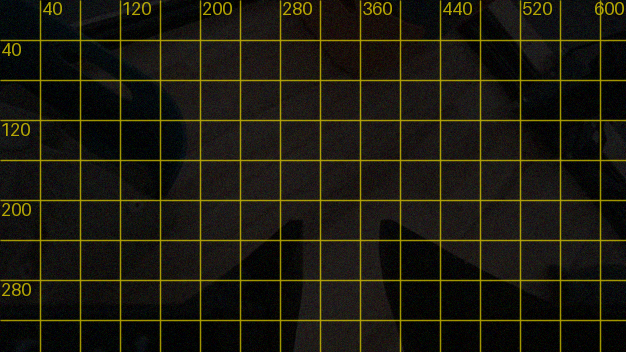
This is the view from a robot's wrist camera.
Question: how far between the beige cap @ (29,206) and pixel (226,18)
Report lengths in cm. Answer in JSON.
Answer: {"result_cm": 30.6}

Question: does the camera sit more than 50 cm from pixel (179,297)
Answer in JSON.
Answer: {"result": false}

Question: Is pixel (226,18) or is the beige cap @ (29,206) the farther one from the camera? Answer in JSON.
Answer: {"result": "pixel (226,18)"}

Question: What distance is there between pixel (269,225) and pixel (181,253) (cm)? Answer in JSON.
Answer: {"result_cm": 8.6}

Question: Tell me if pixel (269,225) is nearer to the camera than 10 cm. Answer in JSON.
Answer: {"result": false}

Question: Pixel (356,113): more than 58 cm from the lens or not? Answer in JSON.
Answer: {"result": false}

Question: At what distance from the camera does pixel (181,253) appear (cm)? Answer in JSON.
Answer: {"result_cm": 31.0}

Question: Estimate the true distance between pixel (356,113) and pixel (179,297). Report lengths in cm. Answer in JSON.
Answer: {"result_cm": 28.2}

